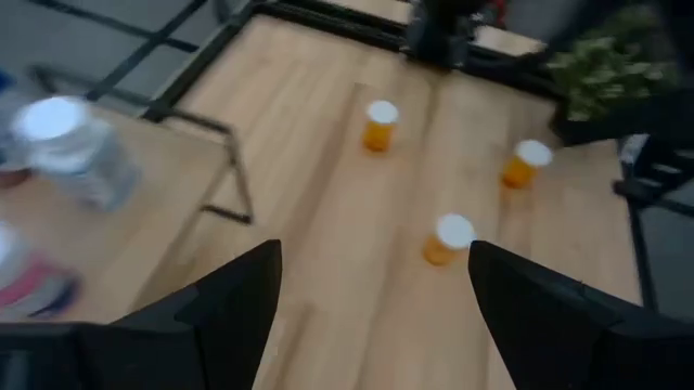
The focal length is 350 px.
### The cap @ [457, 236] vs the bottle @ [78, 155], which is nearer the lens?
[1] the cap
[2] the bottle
2

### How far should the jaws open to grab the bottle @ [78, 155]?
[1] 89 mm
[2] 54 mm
2

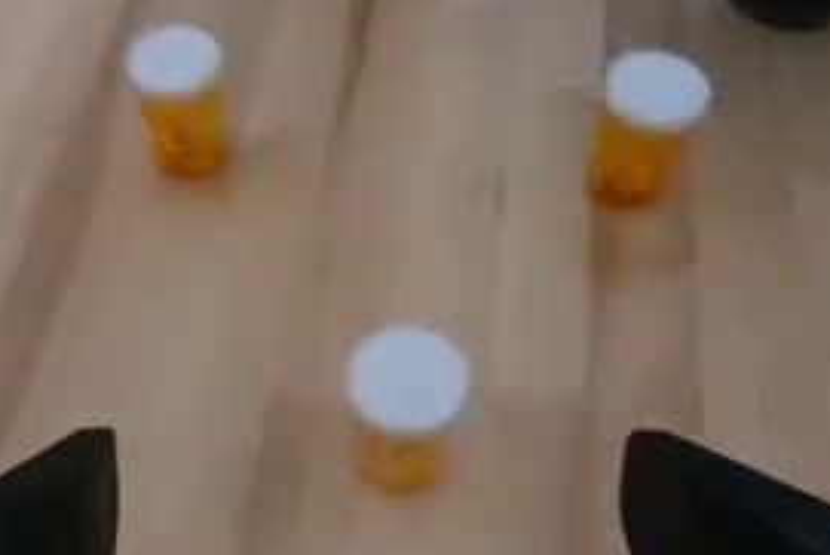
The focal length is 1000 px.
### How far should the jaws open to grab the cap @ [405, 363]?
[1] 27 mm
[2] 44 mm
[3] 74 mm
2

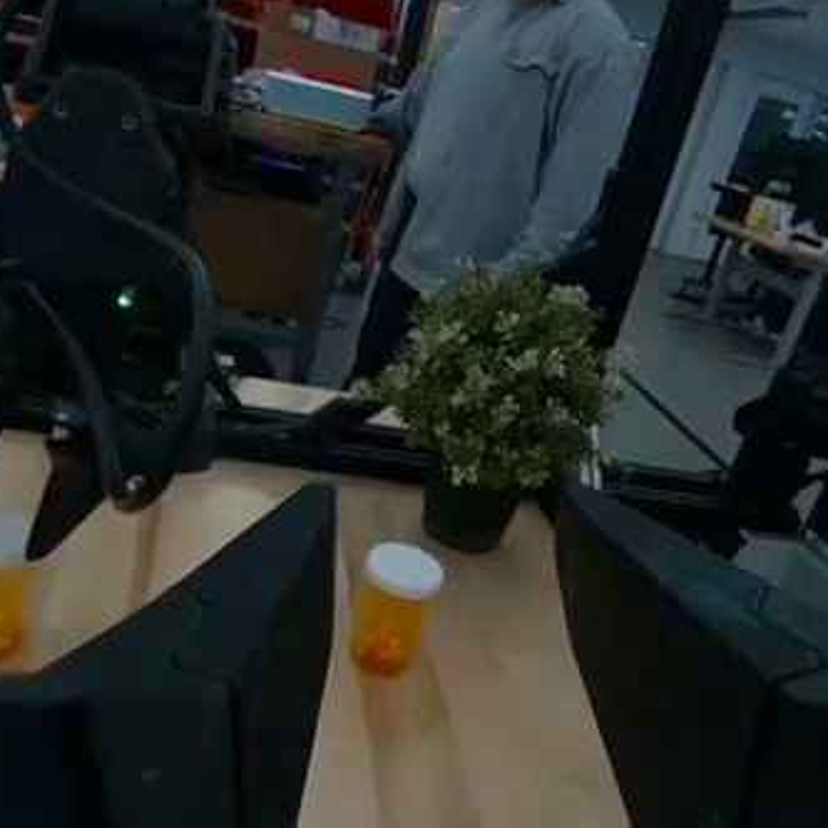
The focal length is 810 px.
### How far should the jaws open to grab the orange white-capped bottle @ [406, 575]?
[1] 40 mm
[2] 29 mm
1

